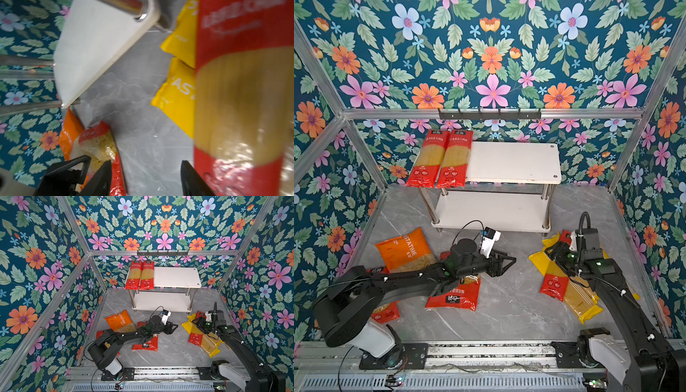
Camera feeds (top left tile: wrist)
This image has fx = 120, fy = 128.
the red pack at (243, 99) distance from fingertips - 11 centimeters
